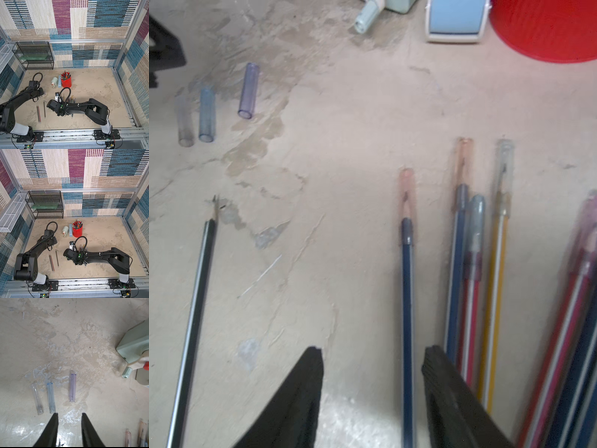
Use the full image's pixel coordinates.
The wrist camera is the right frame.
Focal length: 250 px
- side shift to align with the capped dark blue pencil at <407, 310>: 1.9 cm right
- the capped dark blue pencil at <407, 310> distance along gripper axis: 4.8 cm
